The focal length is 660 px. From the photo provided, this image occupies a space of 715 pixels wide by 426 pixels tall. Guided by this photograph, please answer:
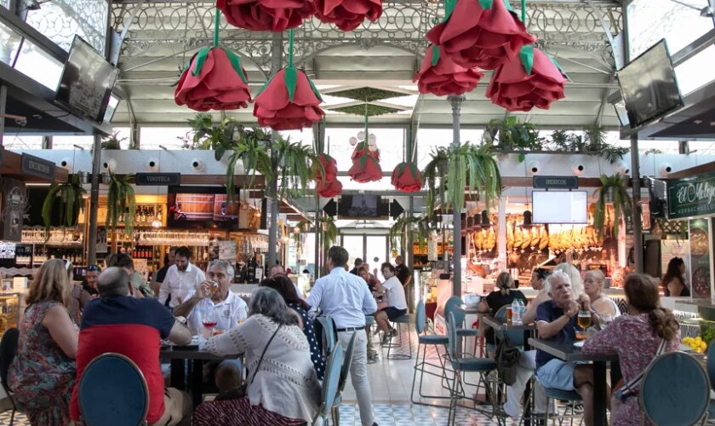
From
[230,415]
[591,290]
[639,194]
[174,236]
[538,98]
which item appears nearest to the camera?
[538,98]

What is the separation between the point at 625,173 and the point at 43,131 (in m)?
9.75

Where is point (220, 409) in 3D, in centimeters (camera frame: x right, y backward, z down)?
(-73, -351, 104)

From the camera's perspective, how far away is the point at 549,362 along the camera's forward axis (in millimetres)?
4621

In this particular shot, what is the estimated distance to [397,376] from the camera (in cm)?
835

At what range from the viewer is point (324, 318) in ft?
17.9

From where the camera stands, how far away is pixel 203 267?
45.6ft

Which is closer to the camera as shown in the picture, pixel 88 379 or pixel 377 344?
pixel 88 379

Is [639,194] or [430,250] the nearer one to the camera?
[639,194]

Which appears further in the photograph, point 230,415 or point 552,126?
point 552,126

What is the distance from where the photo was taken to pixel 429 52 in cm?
283

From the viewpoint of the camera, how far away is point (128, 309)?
3422mm

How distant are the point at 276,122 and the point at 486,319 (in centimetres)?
340

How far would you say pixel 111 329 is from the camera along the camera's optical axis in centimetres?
339

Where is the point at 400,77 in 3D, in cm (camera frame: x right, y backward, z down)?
(105, -1606, -330)

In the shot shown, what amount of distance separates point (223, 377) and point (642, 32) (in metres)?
8.04

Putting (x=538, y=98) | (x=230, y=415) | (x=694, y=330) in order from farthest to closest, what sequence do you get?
(x=694, y=330), (x=230, y=415), (x=538, y=98)

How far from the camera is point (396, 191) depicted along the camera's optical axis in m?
17.9

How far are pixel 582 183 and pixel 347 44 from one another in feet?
15.4

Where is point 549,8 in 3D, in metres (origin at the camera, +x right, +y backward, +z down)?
(3.07, -10.55, -3.27)

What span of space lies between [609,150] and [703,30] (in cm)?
400

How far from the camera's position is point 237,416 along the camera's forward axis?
345 centimetres

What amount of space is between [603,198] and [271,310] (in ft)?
28.4
